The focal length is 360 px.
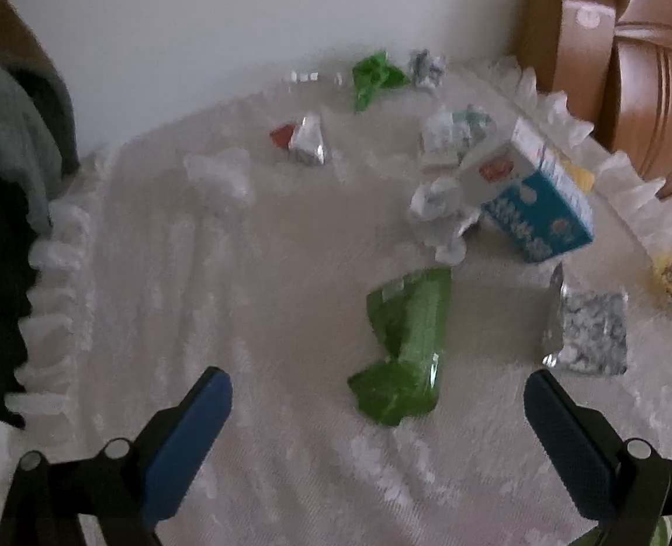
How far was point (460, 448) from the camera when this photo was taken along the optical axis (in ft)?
0.680

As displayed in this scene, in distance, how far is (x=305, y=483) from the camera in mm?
207

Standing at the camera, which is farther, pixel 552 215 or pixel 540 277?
pixel 540 277

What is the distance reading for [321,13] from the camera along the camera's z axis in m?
0.389

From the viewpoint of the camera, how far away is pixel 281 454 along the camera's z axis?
21.9 cm

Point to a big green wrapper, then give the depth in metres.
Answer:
(406, 340), 0.223 metres

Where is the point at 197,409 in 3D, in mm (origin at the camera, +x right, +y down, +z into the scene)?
(-39, 38, 91)

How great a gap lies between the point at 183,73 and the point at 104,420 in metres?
0.424

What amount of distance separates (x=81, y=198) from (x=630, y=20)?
2.864 ft

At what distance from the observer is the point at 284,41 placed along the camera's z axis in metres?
0.411

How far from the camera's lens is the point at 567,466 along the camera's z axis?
0.070 meters

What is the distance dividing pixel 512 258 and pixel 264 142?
0.299 meters

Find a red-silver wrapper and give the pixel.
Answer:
(304, 139)

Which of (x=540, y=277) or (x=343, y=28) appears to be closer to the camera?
(x=540, y=277)

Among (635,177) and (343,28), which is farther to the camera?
(343,28)

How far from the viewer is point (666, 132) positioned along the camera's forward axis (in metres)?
0.467

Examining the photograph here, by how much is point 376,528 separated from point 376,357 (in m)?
0.121

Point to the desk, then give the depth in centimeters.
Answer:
(279,480), 20.9 centimeters

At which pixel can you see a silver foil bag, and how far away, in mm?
(587, 322), 239 mm

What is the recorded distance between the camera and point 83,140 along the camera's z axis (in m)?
0.419

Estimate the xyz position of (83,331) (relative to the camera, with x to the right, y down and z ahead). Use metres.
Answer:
(-0.252, 0.056, 0.288)
